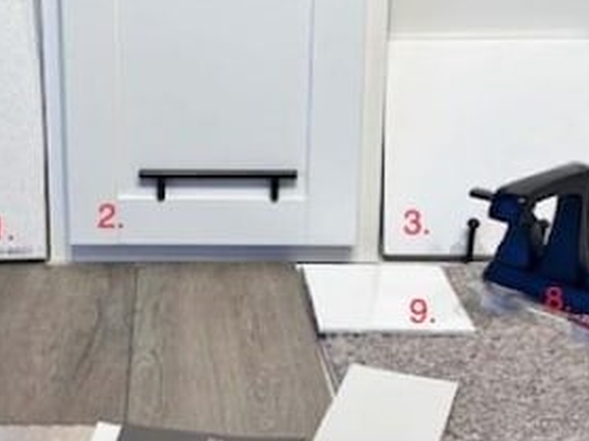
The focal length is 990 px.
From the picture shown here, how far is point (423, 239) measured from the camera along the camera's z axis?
47.4 inches

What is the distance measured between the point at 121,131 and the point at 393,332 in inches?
14.7

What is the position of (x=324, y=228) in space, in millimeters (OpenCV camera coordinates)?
(33, 9, 1165)

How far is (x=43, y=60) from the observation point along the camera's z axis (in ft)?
3.65

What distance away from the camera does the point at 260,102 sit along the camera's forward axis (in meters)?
1.11

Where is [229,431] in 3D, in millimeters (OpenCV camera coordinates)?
(-56, 178, 850)

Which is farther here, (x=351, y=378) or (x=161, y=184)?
(x=161, y=184)

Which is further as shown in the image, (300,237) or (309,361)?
(300,237)

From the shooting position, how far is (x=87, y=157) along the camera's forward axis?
43.9 inches

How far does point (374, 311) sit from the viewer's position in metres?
1.06

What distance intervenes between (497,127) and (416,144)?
97 mm

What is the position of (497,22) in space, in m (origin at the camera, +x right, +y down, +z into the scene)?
(0.24, -0.24, 1.20)

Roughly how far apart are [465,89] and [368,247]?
218 millimetres

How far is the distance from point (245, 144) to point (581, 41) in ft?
1.37

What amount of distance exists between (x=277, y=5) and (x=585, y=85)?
0.39m

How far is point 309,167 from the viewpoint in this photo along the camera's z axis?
3.75 ft

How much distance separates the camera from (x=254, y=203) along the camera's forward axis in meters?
1.15

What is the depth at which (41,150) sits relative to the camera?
1133mm

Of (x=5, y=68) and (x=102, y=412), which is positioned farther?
(x=5, y=68)

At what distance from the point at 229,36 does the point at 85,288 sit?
323 mm

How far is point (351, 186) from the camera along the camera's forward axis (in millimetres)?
1156
